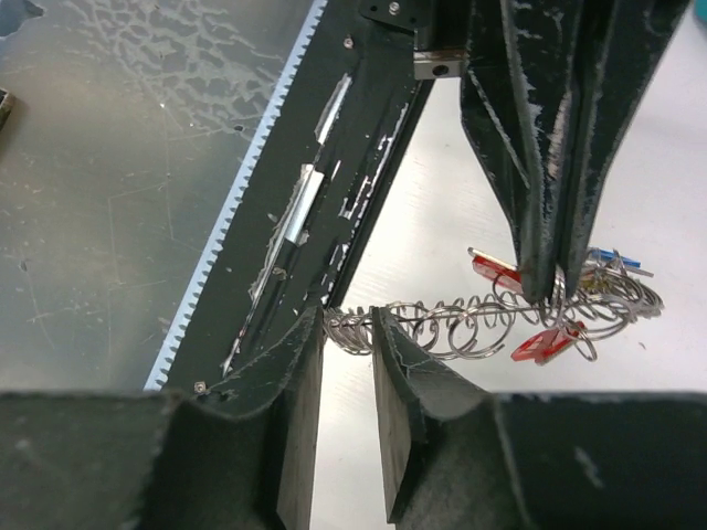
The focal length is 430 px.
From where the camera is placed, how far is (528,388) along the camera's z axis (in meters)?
0.362

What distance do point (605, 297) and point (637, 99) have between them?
0.070m

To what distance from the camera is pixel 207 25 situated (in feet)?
1.425

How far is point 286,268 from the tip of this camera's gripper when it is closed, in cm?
25.5

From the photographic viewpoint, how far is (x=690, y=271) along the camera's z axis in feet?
1.172

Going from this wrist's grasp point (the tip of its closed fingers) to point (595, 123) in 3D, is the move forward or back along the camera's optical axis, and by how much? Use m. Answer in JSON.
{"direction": "back", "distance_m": 0.042}

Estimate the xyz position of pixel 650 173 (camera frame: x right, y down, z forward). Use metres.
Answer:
(0.257, -0.080, 0.370)

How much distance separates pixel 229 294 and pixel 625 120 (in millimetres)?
349

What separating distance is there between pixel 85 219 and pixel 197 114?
0.152 m

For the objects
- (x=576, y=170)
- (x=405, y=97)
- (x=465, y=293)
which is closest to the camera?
(x=576, y=170)

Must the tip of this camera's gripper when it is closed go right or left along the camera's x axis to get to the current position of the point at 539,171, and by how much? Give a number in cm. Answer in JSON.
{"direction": "right", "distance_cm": 5.2}

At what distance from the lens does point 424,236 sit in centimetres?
38.7

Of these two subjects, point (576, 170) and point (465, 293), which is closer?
point (576, 170)

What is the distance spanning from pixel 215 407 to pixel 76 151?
471mm

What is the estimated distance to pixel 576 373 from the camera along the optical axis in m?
0.358

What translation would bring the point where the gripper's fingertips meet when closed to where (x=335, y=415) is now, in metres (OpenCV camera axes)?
(-0.014, 0.114, 0.229)

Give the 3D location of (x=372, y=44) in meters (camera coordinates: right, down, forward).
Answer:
(0.019, -0.212, 0.410)

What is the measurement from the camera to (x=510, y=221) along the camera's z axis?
14.7 centimetres

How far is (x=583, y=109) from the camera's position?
0.108m

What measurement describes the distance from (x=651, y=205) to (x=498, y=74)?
30.9 cm

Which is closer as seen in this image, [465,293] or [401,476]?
[401,476]

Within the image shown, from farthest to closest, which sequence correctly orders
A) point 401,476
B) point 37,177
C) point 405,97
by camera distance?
point 37,177
point 405,97
point 401,476

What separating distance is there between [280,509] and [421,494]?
0.026 meters

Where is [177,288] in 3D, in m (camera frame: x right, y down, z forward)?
(-0.166, 0.021, 0.406)

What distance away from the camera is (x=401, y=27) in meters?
0.402

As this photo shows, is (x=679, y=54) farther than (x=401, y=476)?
Yes

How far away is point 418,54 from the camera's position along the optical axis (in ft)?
0.517
